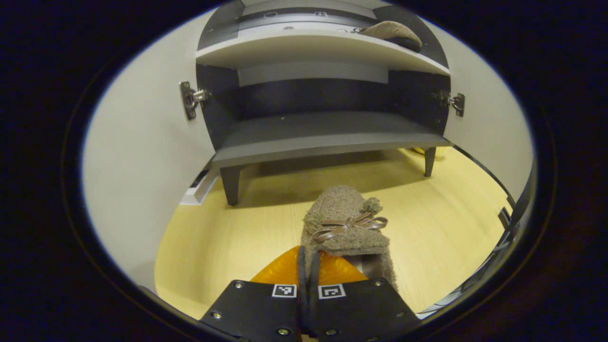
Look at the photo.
**Question:** Pixel (312, 153) is how far from the camera?
(A) 19.4cm
(B) 33.9cm
(C) 11.1cm
**Answer:** A

**Question:** Check whether the distance from the camera to pixel (215, 270) exceeds 8cm.
(A) Yes
(B) No
**Answer:** A

**Question:** Distance of pixel (251, 198) from the lens?
(A) 26.3cm
(B) 115.4cm
(C) 70.5cm
(D) 43.0cm
**Answer:** A

**Question:** I want to know how far pixel (365, 171) is from the camera.
(A) 17.2cm
(B) 31.1cm
(C) 9.5cm
**Answer:** B

**Question:** What's the depth of pixel (387, 187) in this frame?
(A) 47.1cm
(B) 15.2cm
(C) 26.8cm
**Answer:** C

**Question:** Estimate the distance from the camera to pixel (178, 221).
(A) 20.9cm
(B) 31.0cm
(C) 14.1cm
**Answer:** A

